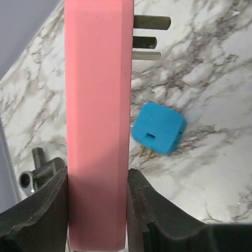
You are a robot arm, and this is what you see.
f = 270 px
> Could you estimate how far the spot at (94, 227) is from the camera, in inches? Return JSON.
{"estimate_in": 5.2}
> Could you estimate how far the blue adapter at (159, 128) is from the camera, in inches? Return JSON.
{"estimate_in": 13.5}
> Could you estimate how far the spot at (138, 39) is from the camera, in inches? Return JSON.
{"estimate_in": 5.1}
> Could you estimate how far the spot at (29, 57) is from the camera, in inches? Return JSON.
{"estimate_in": 22.8}
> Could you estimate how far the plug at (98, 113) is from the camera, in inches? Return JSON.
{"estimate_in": 4.7}
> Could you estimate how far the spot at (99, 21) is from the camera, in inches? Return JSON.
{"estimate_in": 4.4}
